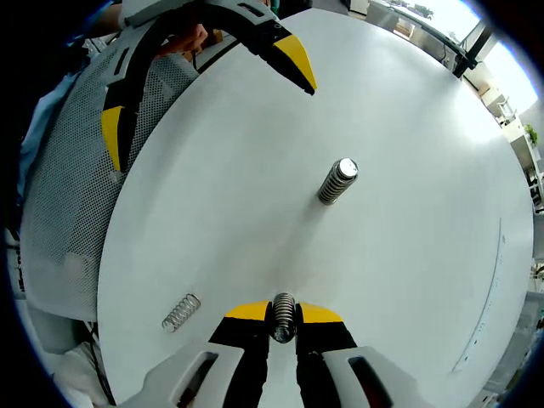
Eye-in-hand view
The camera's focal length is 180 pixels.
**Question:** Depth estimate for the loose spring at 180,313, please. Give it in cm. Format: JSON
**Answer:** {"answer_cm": 13.4}

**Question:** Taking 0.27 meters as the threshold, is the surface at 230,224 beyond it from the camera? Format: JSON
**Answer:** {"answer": false}

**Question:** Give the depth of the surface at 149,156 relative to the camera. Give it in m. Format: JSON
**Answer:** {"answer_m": 0.165}

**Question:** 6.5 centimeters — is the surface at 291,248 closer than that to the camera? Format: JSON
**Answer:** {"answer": false}

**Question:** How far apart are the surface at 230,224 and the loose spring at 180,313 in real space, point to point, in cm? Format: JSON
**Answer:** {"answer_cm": 10.0}

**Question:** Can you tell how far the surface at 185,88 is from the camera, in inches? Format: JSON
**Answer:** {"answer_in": 7.8}

